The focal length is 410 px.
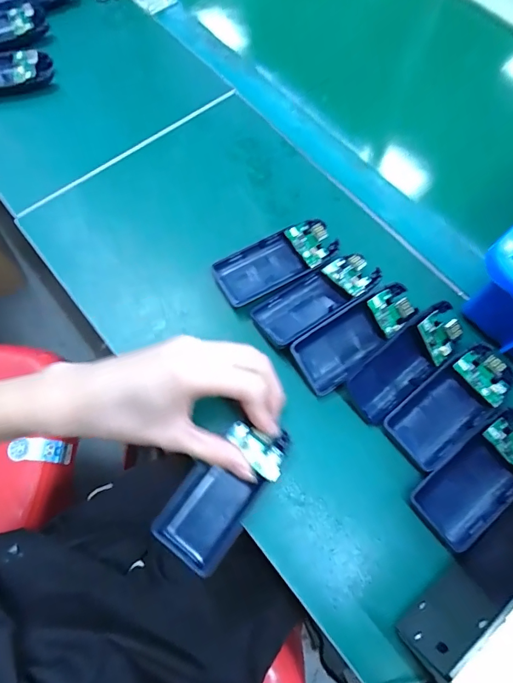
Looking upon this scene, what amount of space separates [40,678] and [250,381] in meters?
0.286

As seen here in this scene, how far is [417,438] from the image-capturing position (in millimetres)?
292

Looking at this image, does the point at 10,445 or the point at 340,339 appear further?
the point at 10,445

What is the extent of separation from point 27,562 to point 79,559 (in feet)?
0.143

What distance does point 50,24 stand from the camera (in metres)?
0.436

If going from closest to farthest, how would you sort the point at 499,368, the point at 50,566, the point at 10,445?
the point at 499,368 < the point at 50,566 < the point at 10,445

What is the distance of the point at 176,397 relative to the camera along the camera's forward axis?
242 mm

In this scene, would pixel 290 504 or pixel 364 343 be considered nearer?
pixel 290 504

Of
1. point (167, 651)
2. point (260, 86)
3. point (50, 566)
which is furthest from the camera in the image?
point (260, 86)

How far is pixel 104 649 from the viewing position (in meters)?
0.321

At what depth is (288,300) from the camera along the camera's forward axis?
1.080 feet

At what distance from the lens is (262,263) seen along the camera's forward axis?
346mm

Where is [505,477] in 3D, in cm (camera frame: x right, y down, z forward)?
(17.2, 9.4, 28.3)

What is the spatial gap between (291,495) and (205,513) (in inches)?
2.36

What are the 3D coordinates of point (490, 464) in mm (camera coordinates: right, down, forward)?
(164, 86, 287)

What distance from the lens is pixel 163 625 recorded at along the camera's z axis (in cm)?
35.3

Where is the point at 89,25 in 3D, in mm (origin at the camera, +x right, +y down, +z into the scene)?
(-190, -358, 464)

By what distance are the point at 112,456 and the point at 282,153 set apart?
0.598m

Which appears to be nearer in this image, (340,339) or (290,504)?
(290,504)

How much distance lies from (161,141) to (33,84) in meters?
0.146

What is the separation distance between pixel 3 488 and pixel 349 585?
1.720 ft

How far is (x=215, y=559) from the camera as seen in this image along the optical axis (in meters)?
0.258

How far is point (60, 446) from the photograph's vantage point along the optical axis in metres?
0.573
